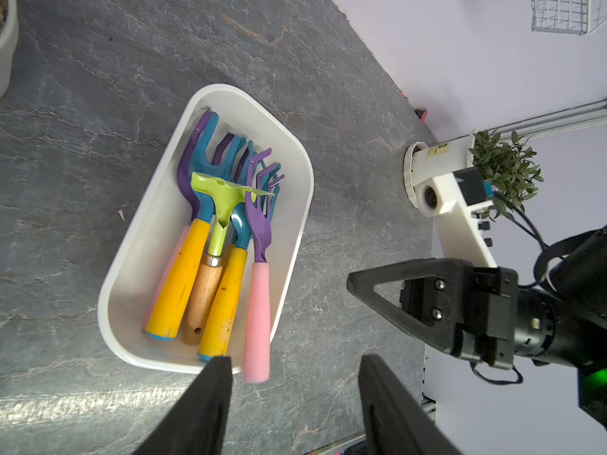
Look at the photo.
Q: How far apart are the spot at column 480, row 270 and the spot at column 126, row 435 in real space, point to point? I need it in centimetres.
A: 33.5 cm or so.
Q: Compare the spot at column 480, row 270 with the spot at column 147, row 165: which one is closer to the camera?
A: The spot at column 480, row 270 is nearer.
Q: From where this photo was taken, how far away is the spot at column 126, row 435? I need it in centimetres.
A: The camera is 23.1 cm from the spot at column 126, row 435.
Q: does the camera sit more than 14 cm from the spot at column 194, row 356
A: Yes.
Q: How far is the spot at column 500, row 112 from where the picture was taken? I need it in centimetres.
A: I'd say 70.3 cm.
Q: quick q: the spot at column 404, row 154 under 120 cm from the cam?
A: Yes.
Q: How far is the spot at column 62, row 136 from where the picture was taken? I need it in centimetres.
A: 20.5 cm or so.
